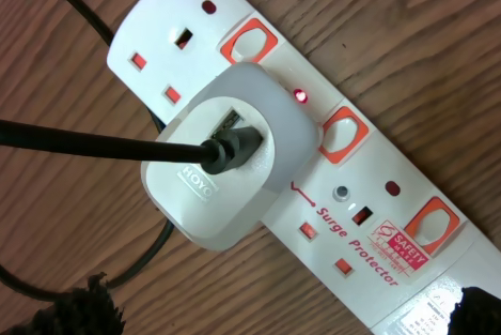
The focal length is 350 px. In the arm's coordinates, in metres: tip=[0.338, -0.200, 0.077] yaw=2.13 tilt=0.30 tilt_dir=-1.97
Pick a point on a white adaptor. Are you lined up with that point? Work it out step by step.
White adaptor: at (341, 197)
Going straight down, the gripper lands at: (316, 232)
Gap right in the picture ~ 0.010 m
Gap up in the picture ~ 0.016 m
Picture right, in the arm's axes = (cos(yaw), sin(yaw)) = (cos(2.13), sin(2.13)) = (-0.531, 0.848)
Picture up, in the arm's axes = (-sin(yaw), cos(yaw)) = (-0.848, -0.531)
Move = gap right * picture right + gap up * picture up = 0.010 * (-0.531, 0.848) + 0.016 * (-0.848, -0.531) = (-0.019, 0.000) m
Target = tip + move = (0.338, -0.200) + (-0.019, 0.000) = (0.319, -0.200) m
Distance to move = sqrt((-0.019)**2 + 0.000**2) = 0.019 m
Lined up (within 0.02 m)? 0.019 < 0.02, so yes
